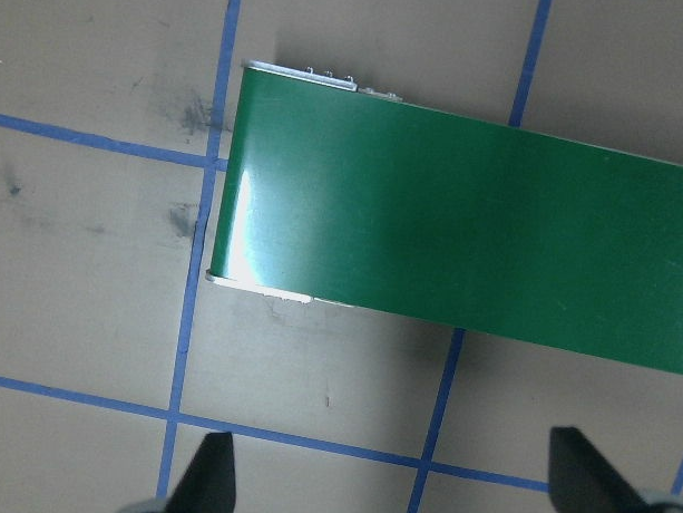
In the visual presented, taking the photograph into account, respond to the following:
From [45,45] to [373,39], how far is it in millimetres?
270

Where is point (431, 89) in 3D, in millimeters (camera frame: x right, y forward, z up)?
(74, 421, 137)

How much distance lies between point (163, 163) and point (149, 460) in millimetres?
282

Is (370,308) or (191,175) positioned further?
(191,175)

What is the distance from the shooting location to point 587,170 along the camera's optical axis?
36.4 cm

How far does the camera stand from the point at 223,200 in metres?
0.378

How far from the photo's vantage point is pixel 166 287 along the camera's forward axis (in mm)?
462

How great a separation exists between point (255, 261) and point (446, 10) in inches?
9.85

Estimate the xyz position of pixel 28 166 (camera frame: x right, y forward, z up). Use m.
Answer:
(-0.269, 0.445, 0.077)

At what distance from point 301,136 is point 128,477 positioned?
0.374 metres

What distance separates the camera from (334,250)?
379 mm

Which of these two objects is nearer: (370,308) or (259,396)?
(370,308)

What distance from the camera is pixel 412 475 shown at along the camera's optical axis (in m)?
0.493

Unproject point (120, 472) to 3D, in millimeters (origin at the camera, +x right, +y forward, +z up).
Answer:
(-213, 502, -208)

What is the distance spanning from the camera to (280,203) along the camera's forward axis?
37.4cm

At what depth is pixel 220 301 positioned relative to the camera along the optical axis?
0.463 m

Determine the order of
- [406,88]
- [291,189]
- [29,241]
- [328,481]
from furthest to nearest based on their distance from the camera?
[328,481] > [29,241] > [406,88] > [291,189]

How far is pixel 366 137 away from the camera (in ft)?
1.191

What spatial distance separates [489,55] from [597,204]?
149 mm

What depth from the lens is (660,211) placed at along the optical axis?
370 mm

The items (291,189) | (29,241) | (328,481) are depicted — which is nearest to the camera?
(291,189)

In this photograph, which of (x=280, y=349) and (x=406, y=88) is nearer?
(x=406, y=88)

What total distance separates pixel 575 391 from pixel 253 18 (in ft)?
1.411
